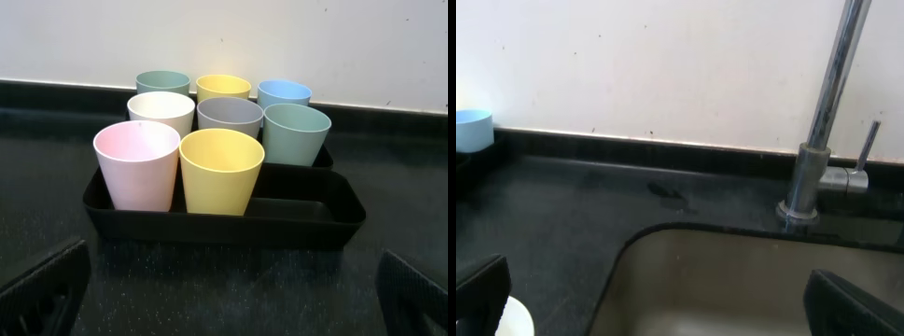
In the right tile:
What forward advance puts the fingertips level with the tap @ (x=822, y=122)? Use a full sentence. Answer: Along where the gripper points, the separation between its tips and the tap @ (x=822, y=122) is 27.6 cm.
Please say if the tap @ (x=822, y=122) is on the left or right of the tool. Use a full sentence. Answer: The side of the gripper that the tap @ (x=822, y=122) is on is the right.
